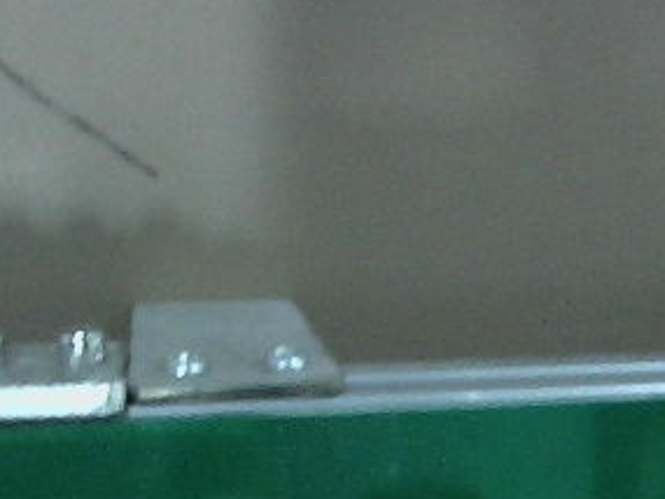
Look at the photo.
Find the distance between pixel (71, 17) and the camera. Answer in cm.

22.4 cm

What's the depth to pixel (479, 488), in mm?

172 mm

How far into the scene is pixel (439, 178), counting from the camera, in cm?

23.8 cm

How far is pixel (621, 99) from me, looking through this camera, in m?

0.243 m

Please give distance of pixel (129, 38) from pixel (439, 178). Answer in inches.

2.8 in

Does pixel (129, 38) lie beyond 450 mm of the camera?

no

